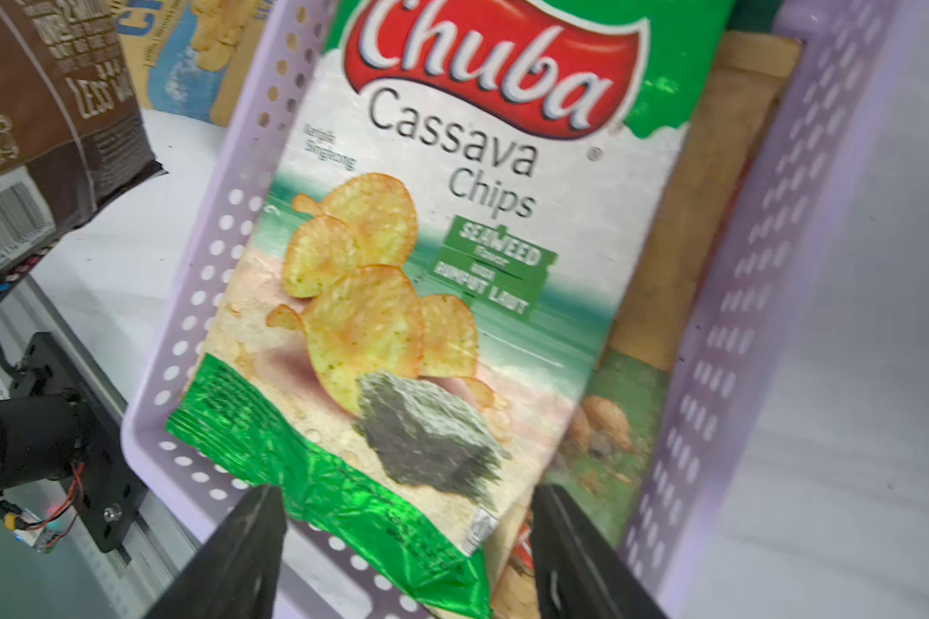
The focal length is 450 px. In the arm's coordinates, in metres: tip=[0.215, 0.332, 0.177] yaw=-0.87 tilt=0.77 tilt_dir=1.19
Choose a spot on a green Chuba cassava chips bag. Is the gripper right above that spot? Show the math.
Green Chuba cassava chips bag: at (406, 340)
Spot straight below the gripper: (506, 437)
Gap right in the image ≈ -0.041 m
Gap up in the image ≈ 0.034 m
Image right, in the arm's axes = (cos(yaw), sin(yaw)) = (cos(-0.87), sin(-0.87)) = (0.645, -0.764)
Image up, in the arm's axes = (-sin(yaw), cos(yaw)) = (0.764, 0.645)
Move = gap right · image right + gap up · image up = -0.041 · (0.645, -0.764) + 0.034 · (0.764, 0.645) = (0.000, 0.053) m
New position = tip + move = (0.215, 0.332) + (0.000, 0.053) = (0.215, 0.385) m
Distance to move = √(0.000² + 0.053²) = 0.053 m
Lined up (within 0.02 m)? 0.053 ≥ 0.02, so no
